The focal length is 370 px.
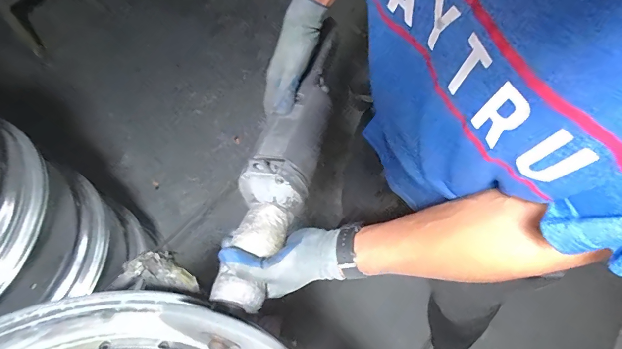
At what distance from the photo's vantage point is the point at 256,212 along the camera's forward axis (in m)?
0.49

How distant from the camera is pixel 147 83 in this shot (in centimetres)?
155.3

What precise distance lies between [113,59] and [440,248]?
5.085 feet

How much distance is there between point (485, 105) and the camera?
0.24 m

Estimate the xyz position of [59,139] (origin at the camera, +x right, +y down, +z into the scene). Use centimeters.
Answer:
(-92.8, -13.1, 137.2)

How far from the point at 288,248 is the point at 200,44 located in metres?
1.53

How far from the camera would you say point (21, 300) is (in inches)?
27.12

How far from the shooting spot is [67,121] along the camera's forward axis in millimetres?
1394

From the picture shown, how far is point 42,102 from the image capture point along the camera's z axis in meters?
1.36

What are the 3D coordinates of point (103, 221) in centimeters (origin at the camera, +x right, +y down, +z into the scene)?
(-52.0, 11.8, 93.1)

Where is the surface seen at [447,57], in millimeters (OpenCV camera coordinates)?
(96, -83, 262)

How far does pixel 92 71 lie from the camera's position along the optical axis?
146.1 cm

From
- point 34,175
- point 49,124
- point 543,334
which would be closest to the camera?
point 34,175

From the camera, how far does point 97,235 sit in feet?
2.88

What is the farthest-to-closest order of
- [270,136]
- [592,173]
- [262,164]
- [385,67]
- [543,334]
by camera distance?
1. [543,334]
2. [270,136]
3. [262,164]
4. [385,67]
5. [592,173]

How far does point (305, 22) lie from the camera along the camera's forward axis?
1.733 feet

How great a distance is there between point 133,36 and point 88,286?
1126 millimetres

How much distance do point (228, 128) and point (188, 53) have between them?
0.48 metres

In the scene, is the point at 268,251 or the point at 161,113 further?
the point at 161,113

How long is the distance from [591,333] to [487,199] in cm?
110.1

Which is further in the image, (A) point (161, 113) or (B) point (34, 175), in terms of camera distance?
(A) point (161, 113)

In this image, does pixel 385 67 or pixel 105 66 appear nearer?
pixel 385 67

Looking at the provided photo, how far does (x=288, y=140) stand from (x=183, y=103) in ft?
3.75
